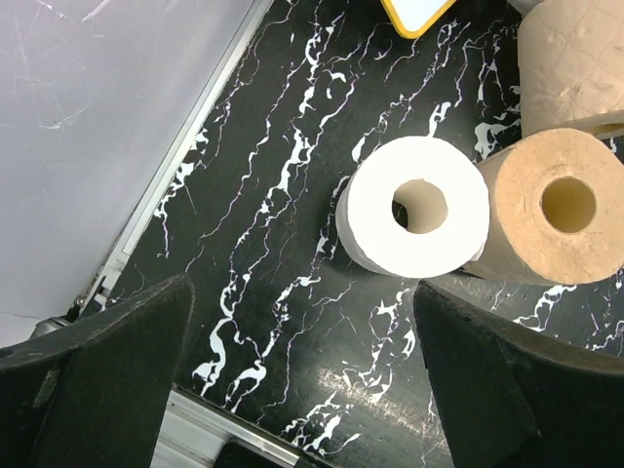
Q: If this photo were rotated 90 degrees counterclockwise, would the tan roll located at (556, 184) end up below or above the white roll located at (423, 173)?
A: Above.
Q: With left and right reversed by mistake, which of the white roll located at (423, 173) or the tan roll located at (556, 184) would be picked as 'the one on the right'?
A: The white roll.
